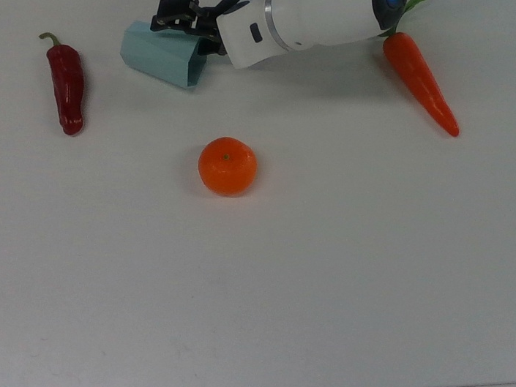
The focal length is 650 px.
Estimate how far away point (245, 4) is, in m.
0.719
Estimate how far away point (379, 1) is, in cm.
64.4
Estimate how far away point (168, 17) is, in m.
0.814
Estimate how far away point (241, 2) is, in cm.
73.1
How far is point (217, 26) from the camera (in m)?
0.795
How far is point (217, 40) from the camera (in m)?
0.861
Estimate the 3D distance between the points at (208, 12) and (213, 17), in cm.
1.6
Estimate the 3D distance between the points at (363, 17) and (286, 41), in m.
0.109
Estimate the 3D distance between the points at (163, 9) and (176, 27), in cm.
3.0
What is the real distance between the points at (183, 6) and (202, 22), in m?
0.033
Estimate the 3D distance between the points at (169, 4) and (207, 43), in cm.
11.3
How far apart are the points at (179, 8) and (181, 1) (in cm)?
0.9
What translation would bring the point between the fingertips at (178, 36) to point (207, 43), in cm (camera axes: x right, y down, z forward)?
4.0, 0.8, 1.5
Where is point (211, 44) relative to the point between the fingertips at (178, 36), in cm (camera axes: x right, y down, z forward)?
4.6, 1.0, 0.7
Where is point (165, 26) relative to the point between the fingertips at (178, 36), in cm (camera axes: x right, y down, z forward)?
-1.1, -0.5, -5.5
